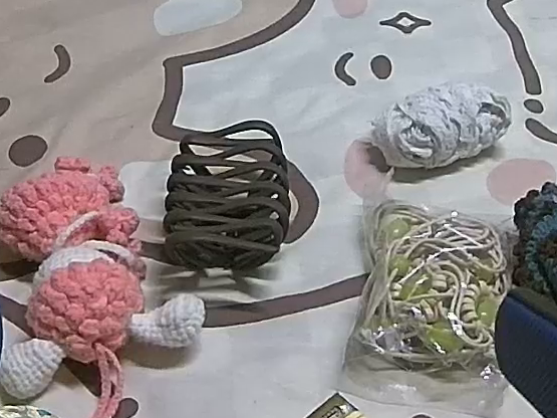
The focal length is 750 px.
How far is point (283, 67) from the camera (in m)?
0.505
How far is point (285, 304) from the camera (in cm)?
37.1
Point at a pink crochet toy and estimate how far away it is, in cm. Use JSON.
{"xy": [80, 272], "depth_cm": 33.1}
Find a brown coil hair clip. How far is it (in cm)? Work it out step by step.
Location: (228, 209)
Endpoints: (165, 197), (291, 197)
Size in pixels = 291 - 165 = 126 px
Physical size ≈ 6.4 cm
Distance = focal length × physical size / size in pixels = 750 × 6.4 / 126 = 38.1 cm
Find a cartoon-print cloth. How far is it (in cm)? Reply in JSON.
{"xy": [90, 31], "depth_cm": 53.4}
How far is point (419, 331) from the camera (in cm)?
33.6
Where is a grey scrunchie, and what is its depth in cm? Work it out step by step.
Location: (442, 127)
Endpoints: (427, 87), (455, 164)
Size in pixels = √((455 - 427)² + (164 - 87)²) = 82 px
Physical size ≈ 4.7 cm
Distance = focal length × physical size / size in pixels = 750 × 4.7 / 82 = 43.0 cm
